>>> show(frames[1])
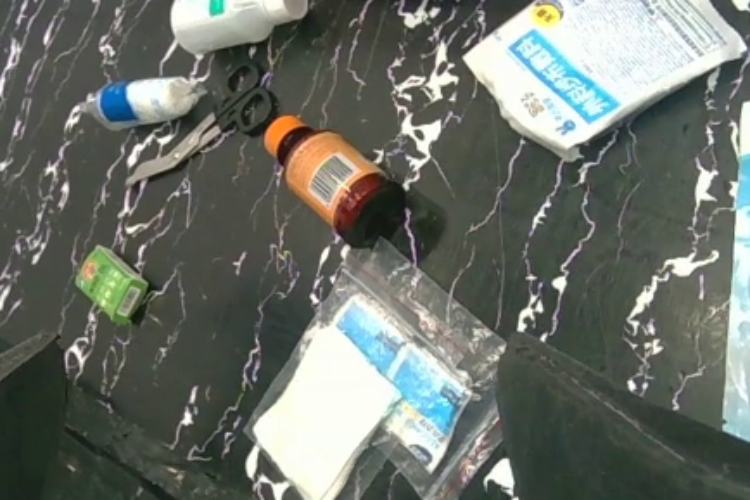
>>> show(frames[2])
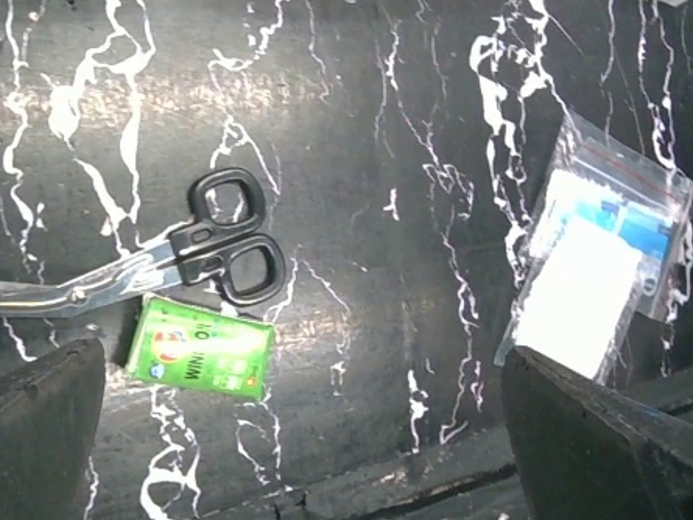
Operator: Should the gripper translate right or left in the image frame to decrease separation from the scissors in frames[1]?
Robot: left
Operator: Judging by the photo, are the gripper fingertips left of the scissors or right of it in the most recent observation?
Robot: right
